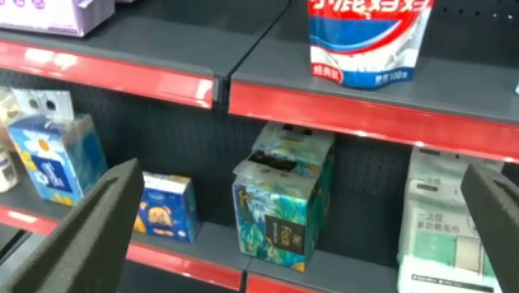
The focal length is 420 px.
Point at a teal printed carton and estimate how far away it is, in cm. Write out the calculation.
Location: (59, 147)
Edge pixels: (28, 170), (97, 137)
Apparent span = √((97 − 28)² + (170 − 137)²) = 76 px
True span ≈ 14.6 cm
Depth = focal length × true span / apparent span = 420 × 14.6 / 76 = 80.7 cm
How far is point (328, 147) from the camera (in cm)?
72.5
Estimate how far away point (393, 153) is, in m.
0.843
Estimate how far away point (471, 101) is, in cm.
47.1
